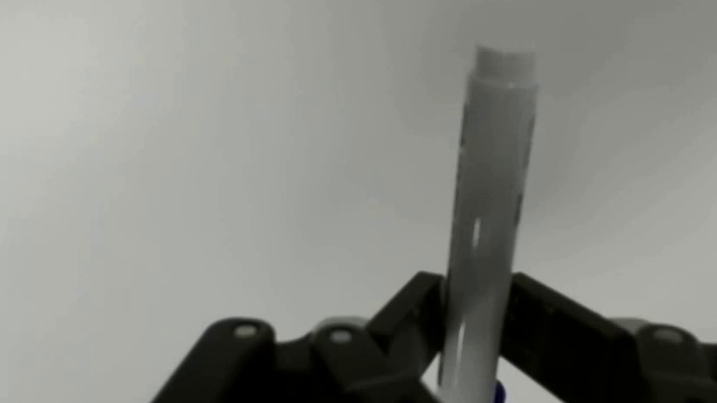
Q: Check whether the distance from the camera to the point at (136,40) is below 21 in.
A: Yes.
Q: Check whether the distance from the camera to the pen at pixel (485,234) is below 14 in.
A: Yes.
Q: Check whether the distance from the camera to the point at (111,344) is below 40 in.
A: Yes.
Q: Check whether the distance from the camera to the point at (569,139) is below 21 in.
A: Yes.
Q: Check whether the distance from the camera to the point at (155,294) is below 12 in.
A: No.
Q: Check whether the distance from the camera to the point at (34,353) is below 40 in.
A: Yes.
